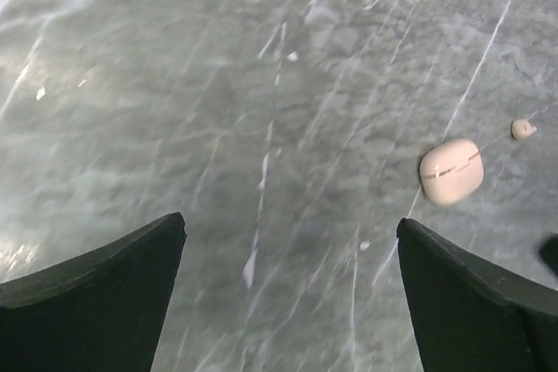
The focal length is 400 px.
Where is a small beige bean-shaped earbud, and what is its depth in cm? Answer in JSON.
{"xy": [522, 130], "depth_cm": 33.7}
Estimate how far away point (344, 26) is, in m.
0.268
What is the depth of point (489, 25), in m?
0.325
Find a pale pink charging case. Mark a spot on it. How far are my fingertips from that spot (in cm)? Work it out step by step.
Where the fingertips would meet: pixel (289, 225), depth ≈ 14.9 cm
Pale pink charging case: pixel (452, 166), depth ≈ 28.8 cm
Forward = object depth - fingertip depth = 28.8 - 14.9 = 13.9 cm
Right of the fingertips ≈ 11.4 cm
Down from the fingertips ≈ -2.7 cm
Total distance = √(forward² + right² + down²) = √(13.9² + 11.4² + (-2.7)²) = 18.2 cm
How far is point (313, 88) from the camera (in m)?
0.262
